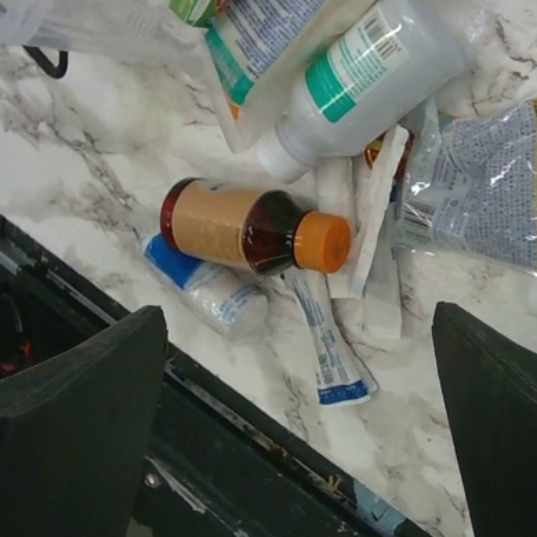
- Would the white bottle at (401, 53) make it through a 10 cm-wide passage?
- yes
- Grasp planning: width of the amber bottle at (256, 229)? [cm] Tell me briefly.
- For the amber bottle at (256, 229), the width is 4.1 cm.
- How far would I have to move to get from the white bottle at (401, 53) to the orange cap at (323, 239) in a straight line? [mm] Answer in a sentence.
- The white bottle at (401, 53) and the orange cap at (323, 239) are 89 mm apart.
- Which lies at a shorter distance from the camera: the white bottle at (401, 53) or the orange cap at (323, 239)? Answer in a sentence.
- Depth-wise, of the white bottle at (401, 53) and the orange cap at (323, 239), the nearer is the white bottle.
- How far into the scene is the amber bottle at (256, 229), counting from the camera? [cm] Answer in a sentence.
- The amber bottle at (256, 229) appears at a camera distance of 26.4 cm.
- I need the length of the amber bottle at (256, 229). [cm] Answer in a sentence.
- The actual length of the amber bottle at (256, 229) is close to 10.4 cm.
